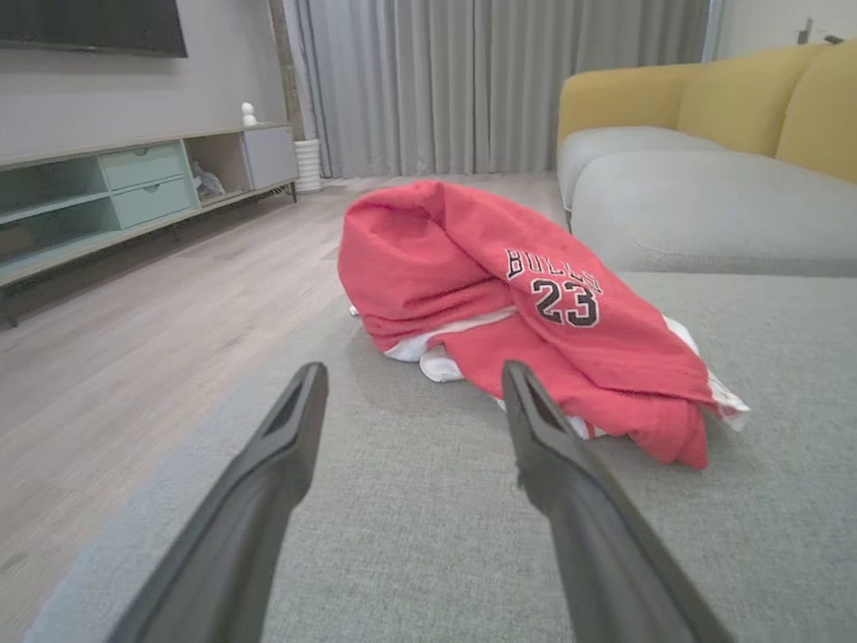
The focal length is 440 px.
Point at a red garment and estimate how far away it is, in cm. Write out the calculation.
Position in the image: (453, 255)
Edge pixels: (343, 233), (707, 383)
Size in the image = sqrt((707 - 343)**2 + (383 - 233)**2) = 394 px
Real size ~ 22.8 cm
Depth = focal length * real size / size in the image = 440 * 22.8 / 394 = 25.5 cm
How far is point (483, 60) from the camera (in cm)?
318.4
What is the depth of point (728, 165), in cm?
102.8
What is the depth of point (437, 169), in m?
3.586
